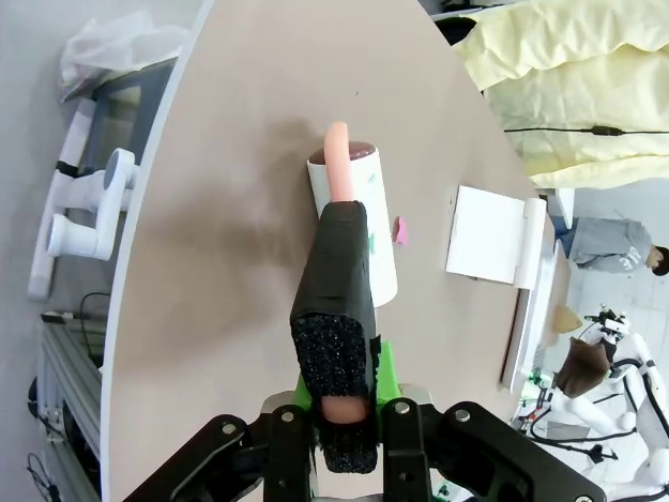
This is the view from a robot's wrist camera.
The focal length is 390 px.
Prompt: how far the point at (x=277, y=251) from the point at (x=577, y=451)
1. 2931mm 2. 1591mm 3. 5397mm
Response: 1. 2931mm

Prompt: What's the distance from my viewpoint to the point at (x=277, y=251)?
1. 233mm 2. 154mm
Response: 1. 233mm

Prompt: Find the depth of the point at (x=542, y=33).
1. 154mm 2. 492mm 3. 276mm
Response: 2. 492mm

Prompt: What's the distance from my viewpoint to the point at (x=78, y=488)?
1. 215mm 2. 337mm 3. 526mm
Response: 3. 526mm

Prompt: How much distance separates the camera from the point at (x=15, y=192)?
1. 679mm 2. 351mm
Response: 1. 679mm

